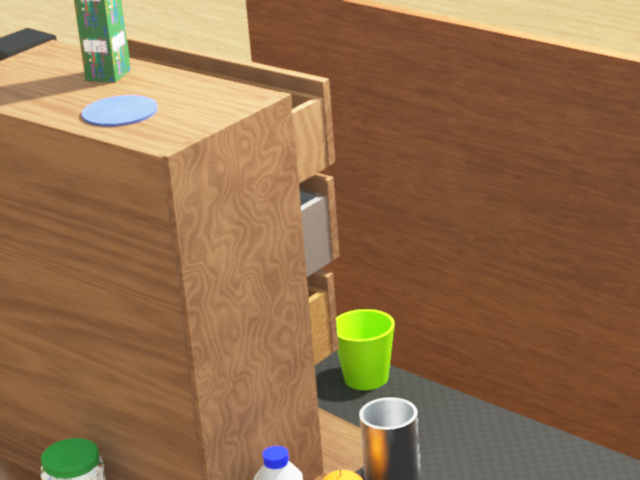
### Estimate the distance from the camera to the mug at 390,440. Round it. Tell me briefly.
Close to 2.0 metres.

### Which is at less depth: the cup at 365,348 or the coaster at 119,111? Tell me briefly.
Closer: the coaster

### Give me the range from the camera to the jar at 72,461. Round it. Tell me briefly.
The camera is 2.0 metres from the jar at 72,461.

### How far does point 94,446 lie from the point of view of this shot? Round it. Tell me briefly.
Somewhere near 2.0 metres.

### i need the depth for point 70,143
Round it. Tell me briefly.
Point 70,143 sits about 1.8 metres away.

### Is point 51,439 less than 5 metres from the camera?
Yes

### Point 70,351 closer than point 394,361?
Yes

